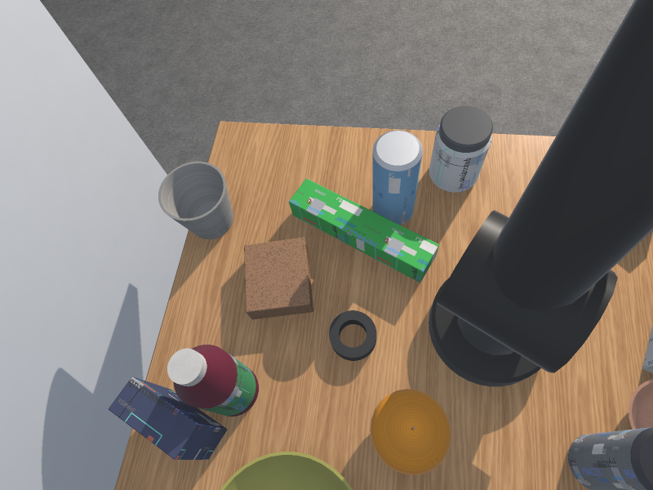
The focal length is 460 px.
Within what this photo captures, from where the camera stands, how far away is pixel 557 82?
59.70 inches

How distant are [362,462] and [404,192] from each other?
295 millimetres

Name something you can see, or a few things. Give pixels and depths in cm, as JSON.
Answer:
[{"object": "jar", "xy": [460, 148], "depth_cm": 52.2}, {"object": "can", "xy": [396, 175], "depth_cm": 48.4}, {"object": "box", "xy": [364, 229], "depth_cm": 55.5}]

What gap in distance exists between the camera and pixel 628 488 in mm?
366

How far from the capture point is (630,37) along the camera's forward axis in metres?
0.205

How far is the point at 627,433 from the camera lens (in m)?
0.376

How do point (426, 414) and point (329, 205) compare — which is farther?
point (329, 205)

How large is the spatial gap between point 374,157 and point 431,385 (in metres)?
0.259

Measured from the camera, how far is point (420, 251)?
1.759 ft

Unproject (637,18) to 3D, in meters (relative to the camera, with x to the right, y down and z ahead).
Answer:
(0.137, -0.099, 0.201)

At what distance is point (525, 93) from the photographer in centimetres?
151.0

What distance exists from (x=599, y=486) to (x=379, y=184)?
1.173 feet

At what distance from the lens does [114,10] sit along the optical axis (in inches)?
74.28

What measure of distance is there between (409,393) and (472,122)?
0.310 m

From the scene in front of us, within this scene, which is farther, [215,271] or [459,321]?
[215,271]

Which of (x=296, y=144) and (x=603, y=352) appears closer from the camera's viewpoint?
(x=603, y=352)

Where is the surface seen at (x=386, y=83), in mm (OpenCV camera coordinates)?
(208, -558, 1584)

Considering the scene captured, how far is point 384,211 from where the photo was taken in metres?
0.561
